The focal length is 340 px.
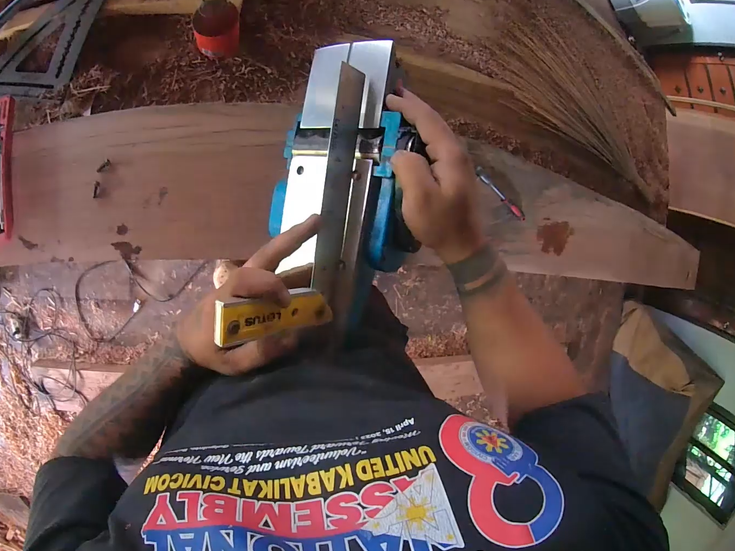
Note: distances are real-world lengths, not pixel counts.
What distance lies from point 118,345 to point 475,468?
153.4cm

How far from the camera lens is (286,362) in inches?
11.30

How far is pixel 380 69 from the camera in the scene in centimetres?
29.7

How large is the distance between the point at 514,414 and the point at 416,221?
0.24 meters

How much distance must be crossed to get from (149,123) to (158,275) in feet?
3.37

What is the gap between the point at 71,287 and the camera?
3.439 feet

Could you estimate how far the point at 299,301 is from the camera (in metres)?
0.30

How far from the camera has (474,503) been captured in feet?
0.51

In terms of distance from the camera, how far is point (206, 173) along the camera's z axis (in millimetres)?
400

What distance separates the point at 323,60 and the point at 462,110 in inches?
15.10

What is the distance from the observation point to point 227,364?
274 mm

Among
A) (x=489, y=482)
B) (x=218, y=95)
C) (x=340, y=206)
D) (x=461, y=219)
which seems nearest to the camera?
(x=489, y=482)

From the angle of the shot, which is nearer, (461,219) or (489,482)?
(489,482)

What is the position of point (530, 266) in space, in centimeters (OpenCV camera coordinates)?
(33.8, -2.4, 63.4)

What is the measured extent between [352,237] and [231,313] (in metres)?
0.14

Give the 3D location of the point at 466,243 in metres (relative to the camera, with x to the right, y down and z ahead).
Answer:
(0.090, -0.029, 0.296)

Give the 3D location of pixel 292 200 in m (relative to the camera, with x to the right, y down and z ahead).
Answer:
(-0.082, -0.085, 0.362)

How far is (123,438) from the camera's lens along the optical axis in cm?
25.0

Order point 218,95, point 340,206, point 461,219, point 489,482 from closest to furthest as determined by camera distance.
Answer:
point 489,482 → point 461,219 → point 340,206 → point 218,95

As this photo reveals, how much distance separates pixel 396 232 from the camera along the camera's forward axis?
13.48 inches

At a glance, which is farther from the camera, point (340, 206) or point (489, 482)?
point (340, 206)

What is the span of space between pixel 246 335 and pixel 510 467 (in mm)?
220
